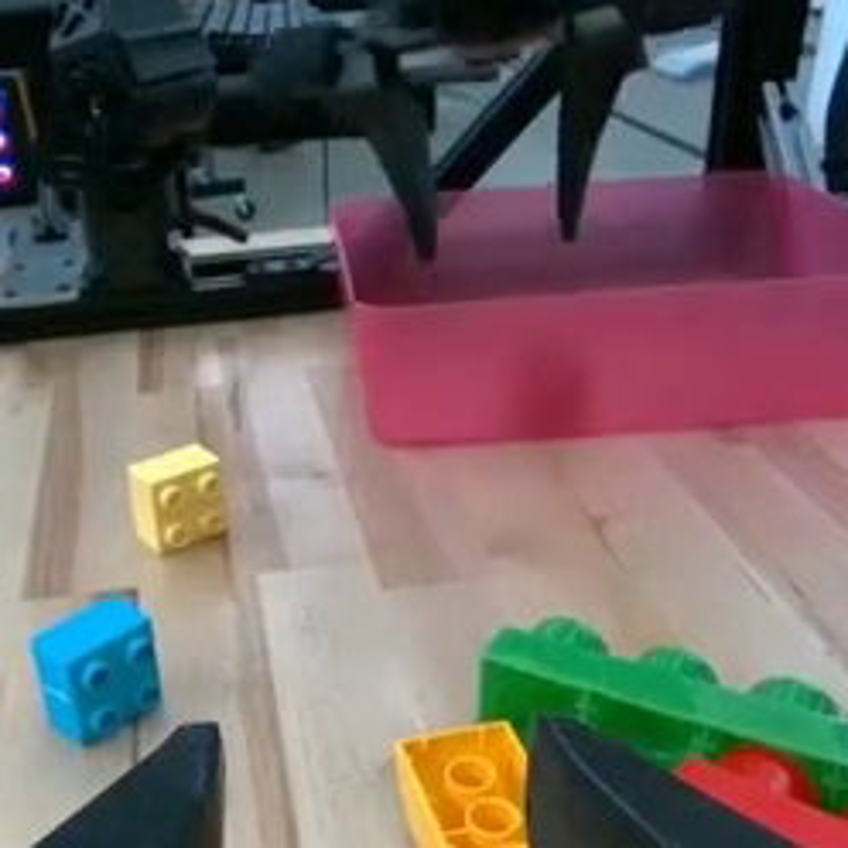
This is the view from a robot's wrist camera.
Q1. Suppose a light puff of air blows the small yellow brick at pixel (179,504) slightly toward the camera's left. Do the small yellow brick at pixel (179,504) and the long green brick at pixel (651,699) end up further apart or closer together?
A1. further apart

Q2. To decrease the gap between the small yellow brick at pixel (179,504) and the long green brick at pixel (651,699) by moving only the small yellow brick at pixel (179,504), do I sweep it right or left in the image?
A2. right

